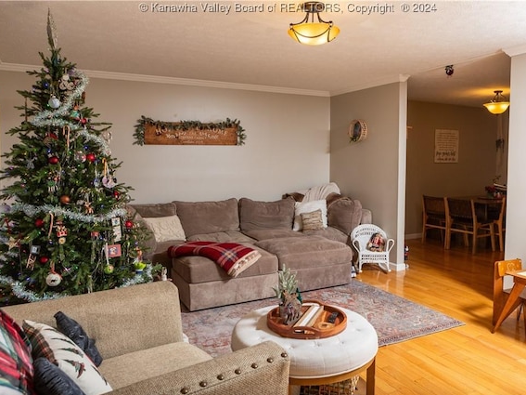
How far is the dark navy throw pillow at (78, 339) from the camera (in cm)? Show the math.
Endpoints: (55, 313), (102, 359)
Physical size ≈ 27.1 cm
Size in the image = √((102 - 55)² + (359 - 313)²) = 66 px
Focal length ≈ 430 px
Distance from the camera = focal length · physical size / size in the image = 430 · 27.1 / 66 = 176.6 cm
